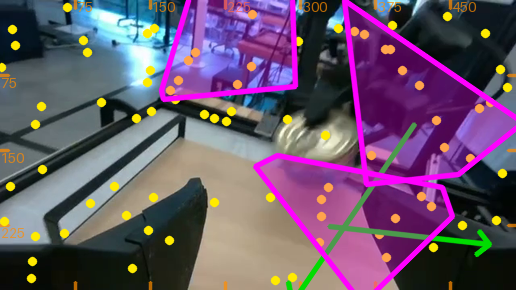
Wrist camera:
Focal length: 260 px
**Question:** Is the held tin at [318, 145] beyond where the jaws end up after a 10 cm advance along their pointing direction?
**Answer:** Yep

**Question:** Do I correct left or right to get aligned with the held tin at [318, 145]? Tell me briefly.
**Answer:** Right, judging by the image.

